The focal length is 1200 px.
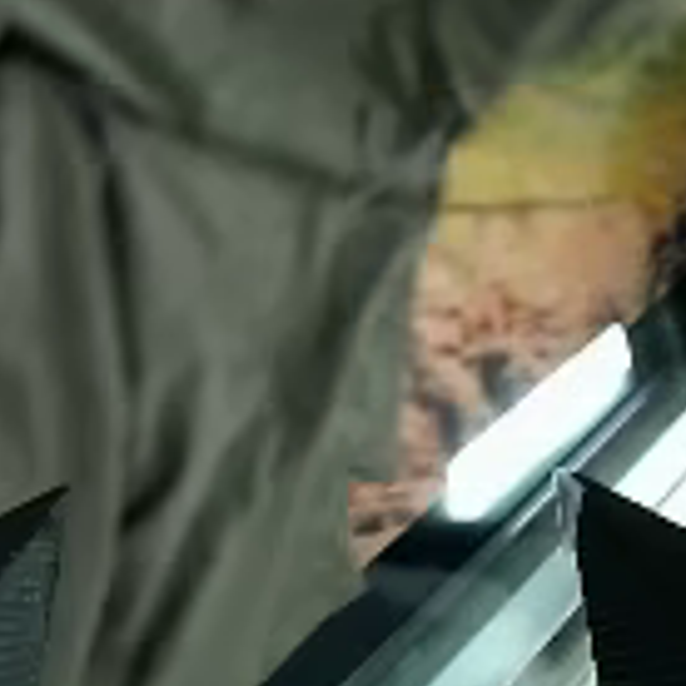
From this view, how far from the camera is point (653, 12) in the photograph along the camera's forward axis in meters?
0.734

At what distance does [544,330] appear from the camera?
668 mm

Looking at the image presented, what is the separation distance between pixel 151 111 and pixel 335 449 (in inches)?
6.90

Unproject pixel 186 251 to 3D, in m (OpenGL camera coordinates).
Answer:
(-0.062, 0.036, -0.470)

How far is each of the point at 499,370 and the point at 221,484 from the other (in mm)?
205

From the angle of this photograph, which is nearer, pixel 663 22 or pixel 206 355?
pixel 206 355

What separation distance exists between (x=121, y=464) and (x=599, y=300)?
35.6 cm

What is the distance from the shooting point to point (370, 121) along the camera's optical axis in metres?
0.553

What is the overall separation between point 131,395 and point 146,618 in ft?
0.278

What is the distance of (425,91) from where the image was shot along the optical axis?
58.7cm

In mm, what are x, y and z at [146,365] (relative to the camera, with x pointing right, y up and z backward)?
(-75, -9, -457)

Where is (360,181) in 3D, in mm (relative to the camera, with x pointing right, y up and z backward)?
(8, 74, -547)

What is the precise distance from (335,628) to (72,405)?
0.201 meters

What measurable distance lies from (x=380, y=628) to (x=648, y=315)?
28.8cm

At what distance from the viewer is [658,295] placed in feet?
2.495

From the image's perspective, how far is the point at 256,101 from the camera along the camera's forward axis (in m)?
0.498

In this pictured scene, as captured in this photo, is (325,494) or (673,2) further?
(673,2)

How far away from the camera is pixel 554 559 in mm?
675

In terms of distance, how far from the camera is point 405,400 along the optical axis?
0.581 meters

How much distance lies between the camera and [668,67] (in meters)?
0.748
